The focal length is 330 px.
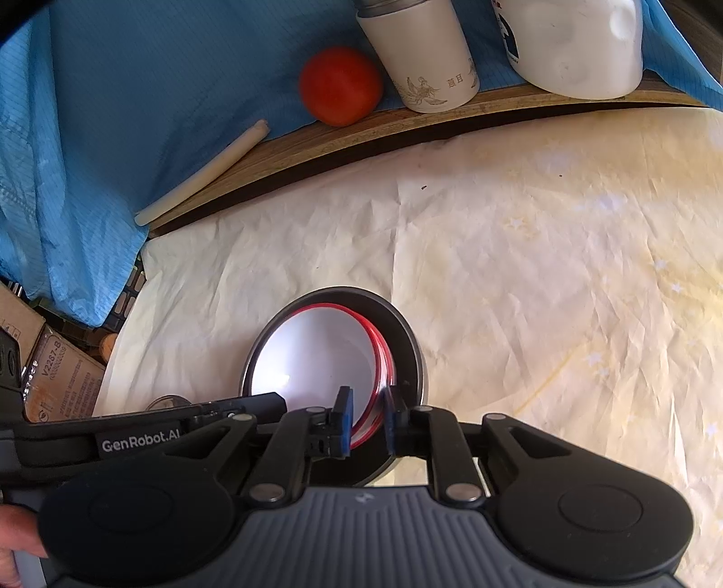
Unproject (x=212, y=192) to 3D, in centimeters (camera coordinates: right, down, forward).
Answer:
(-17.4, -13.6, 33.6)

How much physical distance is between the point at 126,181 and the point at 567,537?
51.7 centimetres

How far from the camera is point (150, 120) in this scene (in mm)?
290

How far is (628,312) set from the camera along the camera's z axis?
0.164m

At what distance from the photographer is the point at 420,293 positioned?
24.1 cm

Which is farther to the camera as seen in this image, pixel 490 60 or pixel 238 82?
pixel 238 82

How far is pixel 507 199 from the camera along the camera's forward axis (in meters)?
0.238

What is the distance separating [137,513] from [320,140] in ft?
0.976

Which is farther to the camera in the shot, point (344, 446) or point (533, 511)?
point (344, 446)

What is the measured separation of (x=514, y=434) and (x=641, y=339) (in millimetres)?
151

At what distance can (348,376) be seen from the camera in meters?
0.156

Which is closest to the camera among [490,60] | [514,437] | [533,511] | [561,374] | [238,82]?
[533,511]

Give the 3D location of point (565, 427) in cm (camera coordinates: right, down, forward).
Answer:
(11.7, 6.7, 16.0)

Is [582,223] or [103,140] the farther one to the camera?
[103,140]

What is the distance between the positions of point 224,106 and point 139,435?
35.0 cm

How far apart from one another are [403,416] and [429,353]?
12.4 centimetres

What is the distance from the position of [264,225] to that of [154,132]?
0.196 m

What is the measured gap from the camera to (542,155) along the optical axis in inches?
8.84

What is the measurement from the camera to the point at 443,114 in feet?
0.734

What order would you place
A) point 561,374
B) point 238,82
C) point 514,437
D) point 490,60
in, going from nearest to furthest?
point 514,437 → point 561,374 → point 490,60 → point 238,82

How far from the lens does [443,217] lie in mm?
258

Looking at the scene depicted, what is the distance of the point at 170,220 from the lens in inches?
15.26

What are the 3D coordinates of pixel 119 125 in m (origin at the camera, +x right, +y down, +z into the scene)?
(-0.303, -0.229, 0.278)
